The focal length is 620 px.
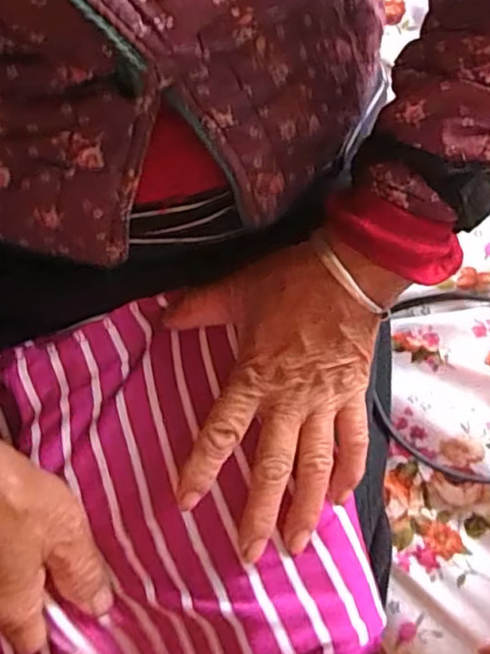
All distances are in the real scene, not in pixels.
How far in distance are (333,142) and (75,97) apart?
6.06 inches

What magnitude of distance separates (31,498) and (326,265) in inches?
7.60

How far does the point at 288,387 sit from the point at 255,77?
0.534 feet

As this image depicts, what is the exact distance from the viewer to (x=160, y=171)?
0.995 feet

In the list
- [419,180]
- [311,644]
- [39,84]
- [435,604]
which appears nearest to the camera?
[39,84]

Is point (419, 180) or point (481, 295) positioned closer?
point (419, 180)

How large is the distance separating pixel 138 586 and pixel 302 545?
0.097m

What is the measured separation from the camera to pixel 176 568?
36.6 centimetres

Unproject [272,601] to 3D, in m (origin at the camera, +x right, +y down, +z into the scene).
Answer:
(0.014, 0.141, 0.352)

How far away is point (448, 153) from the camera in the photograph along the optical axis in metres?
0.282

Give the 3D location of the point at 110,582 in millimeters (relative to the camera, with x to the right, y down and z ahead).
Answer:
(-76, 142, 380)

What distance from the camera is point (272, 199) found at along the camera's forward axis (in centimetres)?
33.5

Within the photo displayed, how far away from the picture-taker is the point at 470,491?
17.65 inches

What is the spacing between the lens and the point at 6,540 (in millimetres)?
329

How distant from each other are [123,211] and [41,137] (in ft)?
0.175

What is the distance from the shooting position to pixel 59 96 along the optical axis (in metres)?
0.264

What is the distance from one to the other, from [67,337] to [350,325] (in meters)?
0.162

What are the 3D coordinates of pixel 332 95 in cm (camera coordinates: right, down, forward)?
(4.8, -12.9, 32.6)

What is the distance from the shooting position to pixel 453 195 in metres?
0.287

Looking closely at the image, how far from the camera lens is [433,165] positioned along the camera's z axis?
0.939ft

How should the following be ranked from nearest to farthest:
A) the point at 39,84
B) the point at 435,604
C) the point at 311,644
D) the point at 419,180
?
1. the point at 39,84
2. the point at 419,180
3. the point at 311,644
4. the point at 435,604

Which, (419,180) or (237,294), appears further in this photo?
(237,294)
